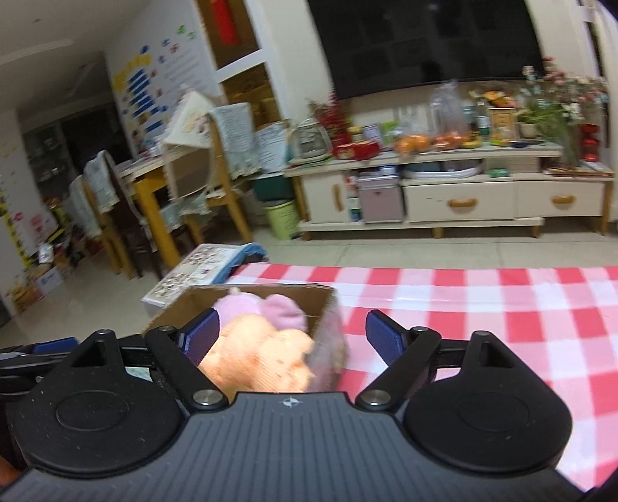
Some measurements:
What's the distance from my viewpoint to the red-checked tablecloth located at (482, 294), in feet? Leave out the unit.

1.1

Could you estimate how far the surface at (252, 350) is from the camera, in feet? Leave out the unit.

0.6

Give me the depth of the surface at (250, 102). Report lengths in feet. Leave out the unit.

5.6

The surface at (199, 298) or the surface at (416, 247): which one is nearer the camera?

surface at (199, 298)

Depth of the surface at (137, 113) from the viewer, in feet? Leave out the unit.

7.3

How far back from the lens is the surface at (87, 116), in feet? Leave out the unit.

10.7

Tell me how far into the scene the surface at (217, 77) sits, measured from the camera. Report lengths in feet. Leave out the unit.

5.4

